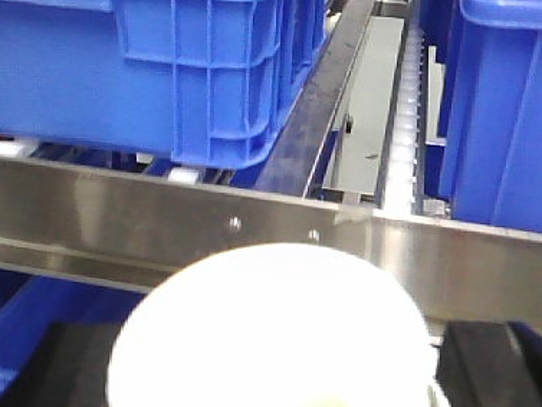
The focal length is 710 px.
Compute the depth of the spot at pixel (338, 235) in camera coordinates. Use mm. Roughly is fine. 482 millimeters
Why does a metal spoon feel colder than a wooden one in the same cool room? Metal conducts heat away from your hand faster than wood does.
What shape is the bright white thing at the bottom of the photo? It has a rounded, roughly oval outline.
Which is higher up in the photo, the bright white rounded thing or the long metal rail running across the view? The long metal rail is above the bright white rounded thing in the photo.
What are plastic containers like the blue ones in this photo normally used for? They are normally used for storing and carrying things.
